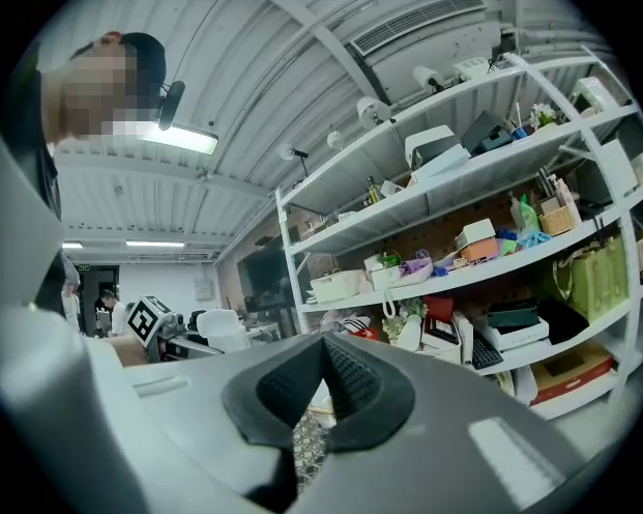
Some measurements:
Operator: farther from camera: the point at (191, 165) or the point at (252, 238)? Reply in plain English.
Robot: The point at (252, 238) is farther.
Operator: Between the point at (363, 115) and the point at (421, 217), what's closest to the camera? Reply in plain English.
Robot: I'd say the point at (363, 115).
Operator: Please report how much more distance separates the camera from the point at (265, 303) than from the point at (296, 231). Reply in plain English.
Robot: Looks like 0.29 meters.
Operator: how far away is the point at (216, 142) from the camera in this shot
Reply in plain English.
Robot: It's 1.03 meters away.
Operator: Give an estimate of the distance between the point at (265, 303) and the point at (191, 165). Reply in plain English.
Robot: Roughly 1.92 meters.
